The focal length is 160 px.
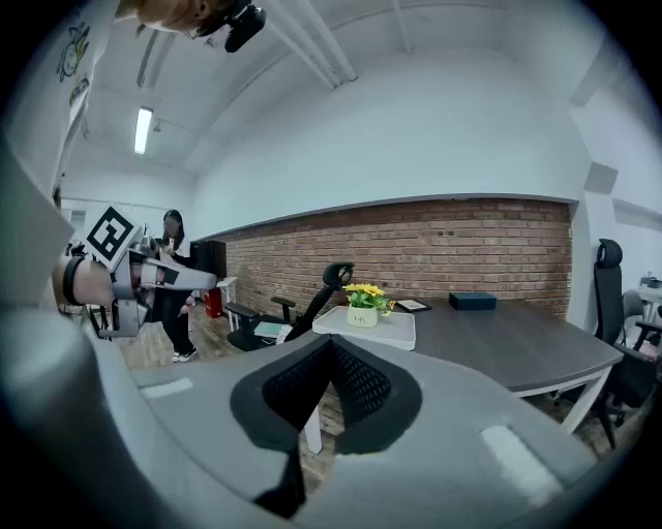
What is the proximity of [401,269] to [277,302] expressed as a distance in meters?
1.070

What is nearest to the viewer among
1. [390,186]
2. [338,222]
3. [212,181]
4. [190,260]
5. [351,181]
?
[390,186]

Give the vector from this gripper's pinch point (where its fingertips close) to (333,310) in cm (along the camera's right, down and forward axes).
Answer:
(1.5, 19.6, 65.2)

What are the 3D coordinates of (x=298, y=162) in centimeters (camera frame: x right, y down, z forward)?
(-30.3, -88.5, 126.2)

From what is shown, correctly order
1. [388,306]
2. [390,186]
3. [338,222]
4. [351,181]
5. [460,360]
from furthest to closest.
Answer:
[338,222]
[351,181]
[390,186]
[388,306]
[460,360]

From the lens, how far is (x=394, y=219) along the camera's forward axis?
3.393ft

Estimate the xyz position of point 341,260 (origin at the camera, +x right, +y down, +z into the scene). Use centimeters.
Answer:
(7.8, 0.2, 123.9)

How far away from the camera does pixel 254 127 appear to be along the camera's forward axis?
1621 mm

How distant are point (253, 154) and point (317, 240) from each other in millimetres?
1428

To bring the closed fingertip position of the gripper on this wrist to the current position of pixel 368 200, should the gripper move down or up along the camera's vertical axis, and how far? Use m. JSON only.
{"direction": "up", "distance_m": 0.450}

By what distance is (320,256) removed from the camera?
52.63 inches

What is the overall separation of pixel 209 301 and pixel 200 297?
1119mm

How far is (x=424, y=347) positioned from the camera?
1.363 feet

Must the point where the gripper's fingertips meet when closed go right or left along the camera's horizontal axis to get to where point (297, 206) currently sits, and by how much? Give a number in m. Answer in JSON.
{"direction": "left", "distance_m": 0.288}

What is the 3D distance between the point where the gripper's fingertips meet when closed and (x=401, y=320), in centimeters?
62.3

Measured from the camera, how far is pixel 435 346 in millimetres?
409

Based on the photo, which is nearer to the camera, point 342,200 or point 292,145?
point 342,200

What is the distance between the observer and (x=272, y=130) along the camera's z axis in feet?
4.729

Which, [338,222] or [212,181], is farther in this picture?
[212,181]

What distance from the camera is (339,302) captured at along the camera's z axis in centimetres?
125.2

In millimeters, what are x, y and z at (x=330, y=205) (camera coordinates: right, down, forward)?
(-12, -413, 1123)

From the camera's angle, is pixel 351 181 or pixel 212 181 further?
pixel 212 181

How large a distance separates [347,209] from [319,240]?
0.353 m

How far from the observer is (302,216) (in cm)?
141.3

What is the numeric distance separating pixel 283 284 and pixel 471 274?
1577 millimetres

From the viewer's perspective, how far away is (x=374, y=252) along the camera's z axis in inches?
43.74

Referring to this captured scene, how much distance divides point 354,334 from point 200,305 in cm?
366.9
